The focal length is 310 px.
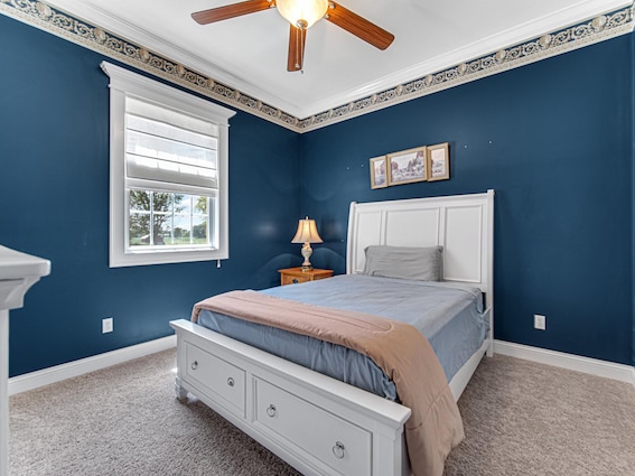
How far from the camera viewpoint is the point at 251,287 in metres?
3.76

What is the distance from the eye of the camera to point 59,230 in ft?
7.84

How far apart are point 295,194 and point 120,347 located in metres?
2.70

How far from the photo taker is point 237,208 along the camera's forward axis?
11.9 ft

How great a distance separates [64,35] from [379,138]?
9.76 feet

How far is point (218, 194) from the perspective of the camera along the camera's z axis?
3.39m

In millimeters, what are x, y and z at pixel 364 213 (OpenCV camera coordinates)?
(568, -295, 3665)

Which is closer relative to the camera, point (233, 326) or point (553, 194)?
point (233, 326)

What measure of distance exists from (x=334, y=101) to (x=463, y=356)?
131 inches

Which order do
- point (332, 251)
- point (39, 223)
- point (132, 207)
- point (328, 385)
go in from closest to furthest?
point (328, 385) < point (39, 223) < point (132, 207) < point (332, 251)

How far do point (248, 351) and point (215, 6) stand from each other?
2.56 meters

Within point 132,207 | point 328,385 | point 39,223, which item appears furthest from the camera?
point 132,207

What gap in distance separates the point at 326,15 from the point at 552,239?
247 cm

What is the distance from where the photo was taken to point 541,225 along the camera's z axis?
8.51ft

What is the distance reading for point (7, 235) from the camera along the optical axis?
2.17 metres

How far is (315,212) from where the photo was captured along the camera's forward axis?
4311mm

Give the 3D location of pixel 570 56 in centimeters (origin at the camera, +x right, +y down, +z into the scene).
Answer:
(210, -150, 248)

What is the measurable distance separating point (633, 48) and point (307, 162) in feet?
10.9

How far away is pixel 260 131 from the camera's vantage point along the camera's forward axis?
387cm

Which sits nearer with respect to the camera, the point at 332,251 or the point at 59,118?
the point at 59,118

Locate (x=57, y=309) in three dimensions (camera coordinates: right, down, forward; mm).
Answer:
(-1958, 541, 2371)

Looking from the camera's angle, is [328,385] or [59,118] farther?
[59,118]

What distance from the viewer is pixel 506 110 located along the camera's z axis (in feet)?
9.11
